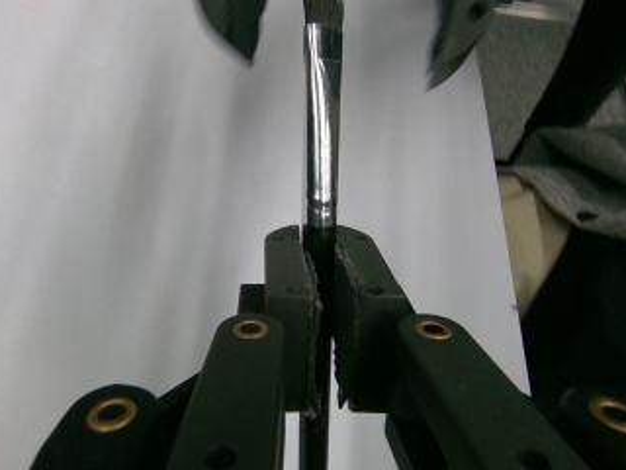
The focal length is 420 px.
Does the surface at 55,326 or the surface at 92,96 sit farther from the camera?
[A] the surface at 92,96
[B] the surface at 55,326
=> [A] the surface at 92,96
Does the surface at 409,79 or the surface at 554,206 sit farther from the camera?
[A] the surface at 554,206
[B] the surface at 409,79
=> [A] the surface at 554,206
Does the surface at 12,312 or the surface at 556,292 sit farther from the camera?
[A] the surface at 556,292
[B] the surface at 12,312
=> [A] the surface at 556,292
